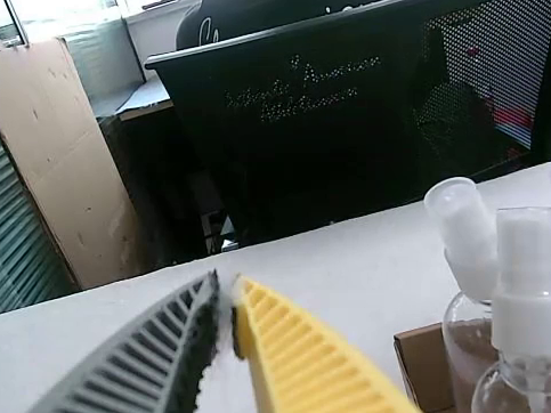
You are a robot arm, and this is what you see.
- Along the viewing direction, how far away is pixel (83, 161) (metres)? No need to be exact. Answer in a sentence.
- The z-distance from the camera to pixel (83, 161) is 1.23 metres.
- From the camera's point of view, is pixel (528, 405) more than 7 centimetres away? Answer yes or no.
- Yes
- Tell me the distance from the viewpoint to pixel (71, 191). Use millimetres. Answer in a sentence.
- Pixel (71, 191) lies at roughly 1149 millimetres from the camera.
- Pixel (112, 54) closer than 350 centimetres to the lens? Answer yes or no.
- Yes
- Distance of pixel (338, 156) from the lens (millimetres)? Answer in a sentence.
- Seen from the camera, pixel (338, 156) lies at a depth of 631 millimetres.
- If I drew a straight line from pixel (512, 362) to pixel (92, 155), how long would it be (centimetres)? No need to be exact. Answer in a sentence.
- The straight-line distance between pixel (512, 362) and pixel (92, 155) is 125 centimetres.
